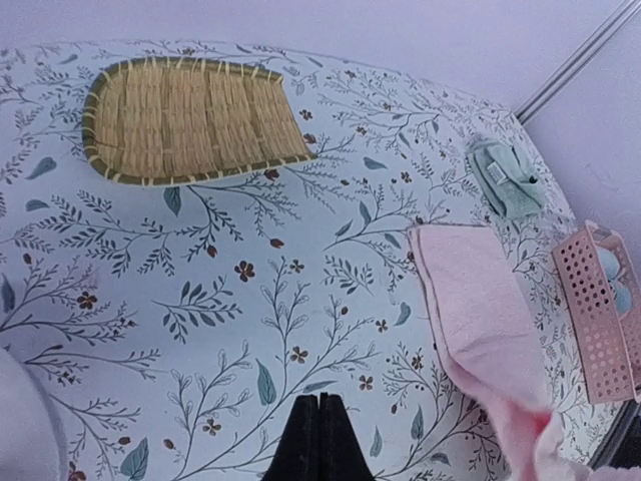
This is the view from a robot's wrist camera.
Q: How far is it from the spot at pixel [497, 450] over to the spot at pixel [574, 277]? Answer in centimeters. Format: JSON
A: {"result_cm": 31.3}
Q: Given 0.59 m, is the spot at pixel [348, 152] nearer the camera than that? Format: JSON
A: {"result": true}
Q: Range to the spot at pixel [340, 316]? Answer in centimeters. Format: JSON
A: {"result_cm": 28.4}
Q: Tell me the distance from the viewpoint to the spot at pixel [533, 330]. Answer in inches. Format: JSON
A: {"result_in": 14.8}
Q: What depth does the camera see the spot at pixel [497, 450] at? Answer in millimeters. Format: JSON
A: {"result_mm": 276}
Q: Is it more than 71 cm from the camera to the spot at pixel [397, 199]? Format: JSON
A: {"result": false}
